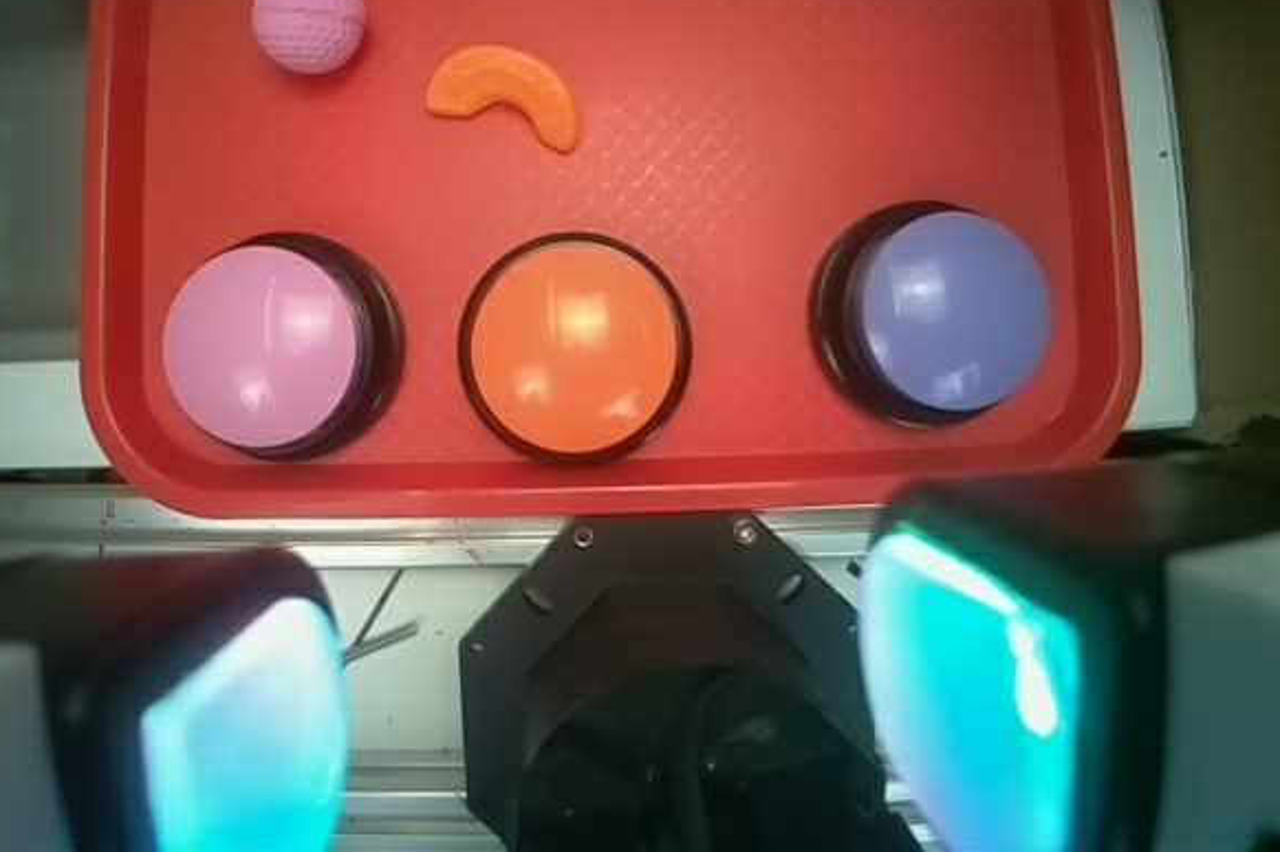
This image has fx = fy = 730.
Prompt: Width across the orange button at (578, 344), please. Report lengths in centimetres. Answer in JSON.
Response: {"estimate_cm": 7.9}

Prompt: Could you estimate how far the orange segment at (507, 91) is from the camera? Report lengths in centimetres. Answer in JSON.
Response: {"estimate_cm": 27.2}

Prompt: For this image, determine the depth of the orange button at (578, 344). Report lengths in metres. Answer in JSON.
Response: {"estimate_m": 0.245}

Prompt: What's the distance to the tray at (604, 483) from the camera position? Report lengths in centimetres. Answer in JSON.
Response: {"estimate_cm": 26.9}

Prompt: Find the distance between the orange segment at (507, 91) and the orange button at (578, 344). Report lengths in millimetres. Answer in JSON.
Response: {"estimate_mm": 102}

